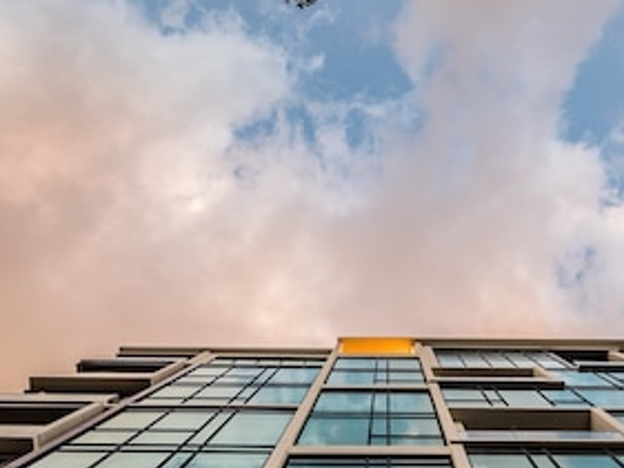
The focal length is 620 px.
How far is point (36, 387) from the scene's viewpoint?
1091 inches

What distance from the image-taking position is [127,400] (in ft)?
77.5

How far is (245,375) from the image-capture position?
89.0 ft

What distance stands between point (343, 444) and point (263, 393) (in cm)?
658

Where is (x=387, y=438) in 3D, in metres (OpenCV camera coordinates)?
(2.31, 6.32, 18.12)

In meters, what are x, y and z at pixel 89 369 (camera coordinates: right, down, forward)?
(-10.85, 7.02, 31.57)

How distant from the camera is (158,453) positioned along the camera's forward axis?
17.3 meters

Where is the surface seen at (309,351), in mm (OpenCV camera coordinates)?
(-50, 6439, 32540)

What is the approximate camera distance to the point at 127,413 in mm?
21829

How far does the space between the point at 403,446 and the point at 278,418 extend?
4.96 meters

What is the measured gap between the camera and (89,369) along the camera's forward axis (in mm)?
31574

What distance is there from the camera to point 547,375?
25.3 m

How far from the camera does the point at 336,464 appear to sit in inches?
615

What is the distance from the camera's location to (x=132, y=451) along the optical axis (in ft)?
57.7
